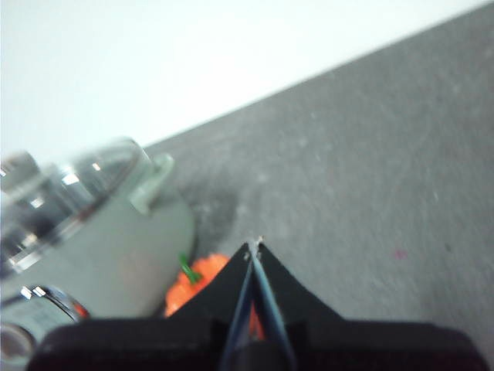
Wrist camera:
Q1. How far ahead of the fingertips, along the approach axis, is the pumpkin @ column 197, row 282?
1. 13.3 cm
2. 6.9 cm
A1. 1

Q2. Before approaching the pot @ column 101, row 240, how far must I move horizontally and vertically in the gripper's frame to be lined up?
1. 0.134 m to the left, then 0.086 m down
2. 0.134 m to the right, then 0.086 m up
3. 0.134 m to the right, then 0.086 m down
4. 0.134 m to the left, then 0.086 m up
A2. 1

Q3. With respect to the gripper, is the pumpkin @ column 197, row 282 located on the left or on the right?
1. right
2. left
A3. 2

